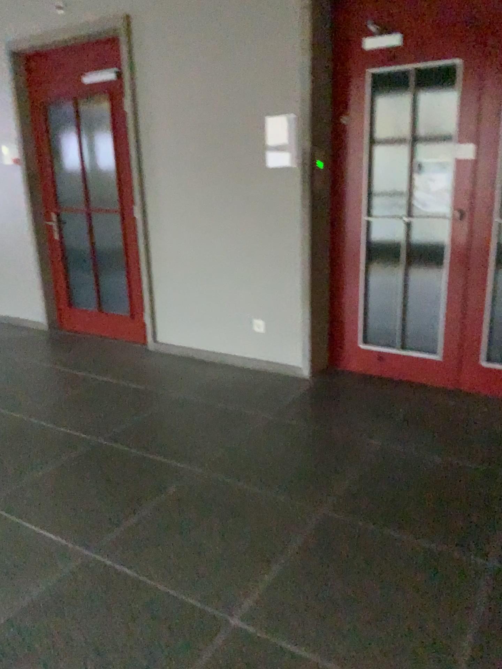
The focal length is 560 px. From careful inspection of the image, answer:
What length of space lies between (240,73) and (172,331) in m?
1.96

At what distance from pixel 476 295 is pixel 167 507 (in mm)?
2180

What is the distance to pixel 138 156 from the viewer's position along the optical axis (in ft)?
13.7

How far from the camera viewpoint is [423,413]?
3270 millimetres

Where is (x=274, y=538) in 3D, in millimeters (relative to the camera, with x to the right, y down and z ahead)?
(97, 836, 2199)

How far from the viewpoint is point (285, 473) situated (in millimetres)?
2670

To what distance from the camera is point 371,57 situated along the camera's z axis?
3.34 meters

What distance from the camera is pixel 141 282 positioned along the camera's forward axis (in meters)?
4.47

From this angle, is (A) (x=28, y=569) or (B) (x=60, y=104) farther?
(B) (x=60, y=104)

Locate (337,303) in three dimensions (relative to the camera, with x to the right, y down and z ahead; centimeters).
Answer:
(60, -17, 384)

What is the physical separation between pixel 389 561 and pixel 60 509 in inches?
55.3

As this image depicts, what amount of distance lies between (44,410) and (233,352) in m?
1.38

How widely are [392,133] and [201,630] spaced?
9.51ft

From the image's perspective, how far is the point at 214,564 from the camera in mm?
2059

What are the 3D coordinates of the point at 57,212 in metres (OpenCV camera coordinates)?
(-1.72, -1.03, 4.97)

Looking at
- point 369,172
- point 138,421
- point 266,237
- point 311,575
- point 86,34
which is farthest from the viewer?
point 86,34

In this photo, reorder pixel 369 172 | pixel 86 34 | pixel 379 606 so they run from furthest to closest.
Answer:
pixel 86 34, pixel 369 172, pixel 379 606

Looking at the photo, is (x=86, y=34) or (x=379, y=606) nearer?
(x=379, y=606)

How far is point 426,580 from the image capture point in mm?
1951

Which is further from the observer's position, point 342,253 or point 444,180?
point 342,253

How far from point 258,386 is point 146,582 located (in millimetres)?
1873

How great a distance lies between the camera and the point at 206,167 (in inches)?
153

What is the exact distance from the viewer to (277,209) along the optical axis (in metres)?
3.67
